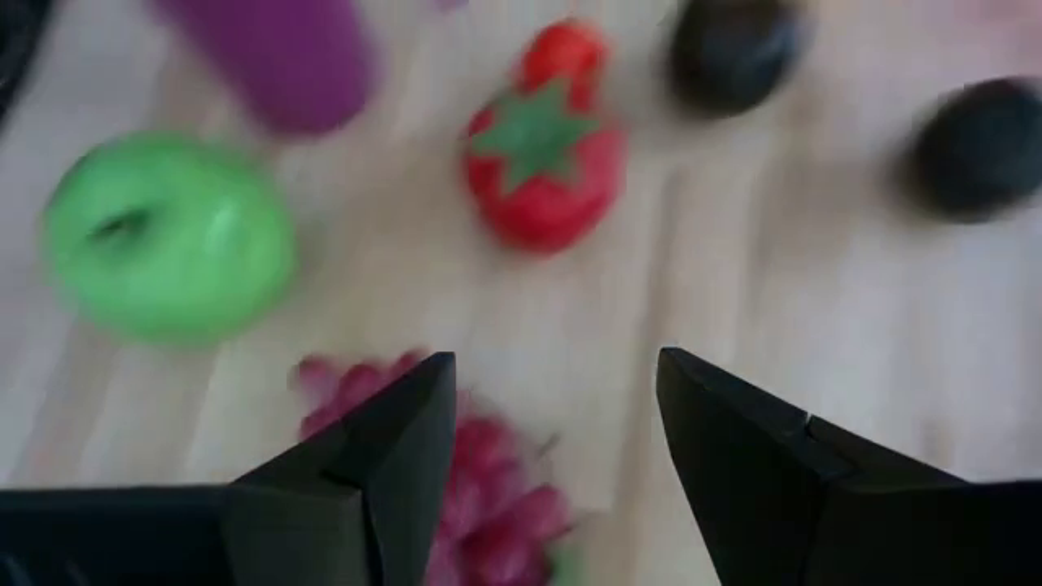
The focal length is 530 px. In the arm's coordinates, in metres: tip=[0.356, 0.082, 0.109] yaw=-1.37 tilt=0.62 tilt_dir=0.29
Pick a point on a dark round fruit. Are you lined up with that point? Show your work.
Dark round fruit: at (979, 145)
Spot straight below the gripper: (561, 405)
Error right in the image ~ 0.158 m
Error up in the image ~ 0.092 m
Image right, in the arm's axes = (cos(yaw), sin(yaw)) = (cos(-1.37), sin(-1.37)) = (0.199, -0.980)
Image up, in the arm's axes = (-sin(yaw), cos(yaw)) = (0.980, 0.199)
Move = error right * image right + error up * image up = 0.158 * (0.199, -0.980) + 0.092 * (0.980, 0.199) = (0.122, -0.137) m
Goal = tip + move = (0.356, 0.082) + (0.122, -0.137) = (0.478, -0.055) m
Distance to move = sqrt(0.122**2 + (-0.137)**2) = 0.183 m
Lined up (within 0.02 m)? 0.183 >= 0.02, so no
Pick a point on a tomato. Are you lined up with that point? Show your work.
Tomato: at (544, 196)
Spot straight below the gripper: (561, 405)
Error right in the image ~ -0.005 m
Error up in the image ~ 0.068 m
Image right, in the arm's axes = (cos(yaw), sin(yaw)) = (cos(-1.37), sin(-1.37)) = (0.199, -0.980)
Image up, in the arm's axes = (-sin(yaw), cos(yaw)) = (0.980, 0.199)
Move = error right * image right + error up * image up = -0.005 * (0.199, -0.980) + 0.068 * (0.980, 0.199) = (0.066, 0.018) m
Goal = tip + move = (0.356, 0.082) + (0.066, 0.018) = (0.422, 0.100) m
Distance to move = sqrt(0.066**2 + 0.018**2) = 0.068 m
Lined up (within 0.02 m)? 0.068 >= 0.02, so no
